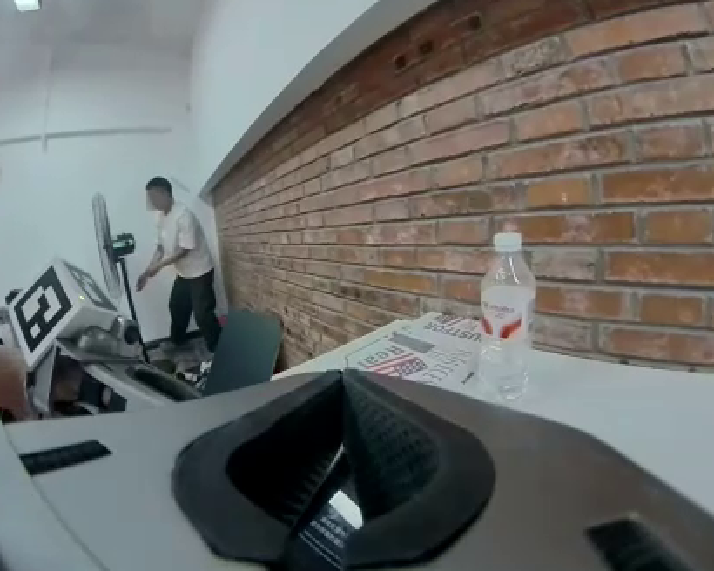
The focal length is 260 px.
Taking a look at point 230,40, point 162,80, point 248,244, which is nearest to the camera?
point 230,40

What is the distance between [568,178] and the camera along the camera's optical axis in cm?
33.0

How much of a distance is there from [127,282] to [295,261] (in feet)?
4.820

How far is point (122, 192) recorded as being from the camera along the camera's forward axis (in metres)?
1.770

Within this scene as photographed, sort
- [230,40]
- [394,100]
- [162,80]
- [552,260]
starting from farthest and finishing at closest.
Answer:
[162,80] > [230,40] > [394,100] > [552,260]

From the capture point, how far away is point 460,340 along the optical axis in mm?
455

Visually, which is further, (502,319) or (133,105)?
(133,105)

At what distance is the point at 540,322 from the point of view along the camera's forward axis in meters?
0.425

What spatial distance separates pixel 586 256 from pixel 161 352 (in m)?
2.845

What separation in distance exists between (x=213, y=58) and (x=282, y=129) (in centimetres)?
101.1

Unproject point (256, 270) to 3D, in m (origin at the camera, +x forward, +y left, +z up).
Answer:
(1.505, 0.595, 0.078)

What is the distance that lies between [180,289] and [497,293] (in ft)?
7.803

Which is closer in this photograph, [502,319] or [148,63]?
[502,319]

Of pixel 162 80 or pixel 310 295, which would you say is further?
pixel 162 80

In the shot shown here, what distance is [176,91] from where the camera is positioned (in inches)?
72.54

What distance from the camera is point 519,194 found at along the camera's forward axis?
39.8 cm

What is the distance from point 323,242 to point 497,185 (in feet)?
1.964

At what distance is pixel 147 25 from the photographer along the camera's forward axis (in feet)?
4.214

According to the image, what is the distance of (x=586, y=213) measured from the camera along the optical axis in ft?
1.073

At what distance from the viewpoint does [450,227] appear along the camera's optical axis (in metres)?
0.519

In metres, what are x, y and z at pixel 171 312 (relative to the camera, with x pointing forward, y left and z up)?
(2.051, 1.630, -0.288)

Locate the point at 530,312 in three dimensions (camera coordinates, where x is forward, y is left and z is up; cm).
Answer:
(28.8, -20.5, -3.7)

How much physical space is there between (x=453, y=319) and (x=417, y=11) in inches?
25.57
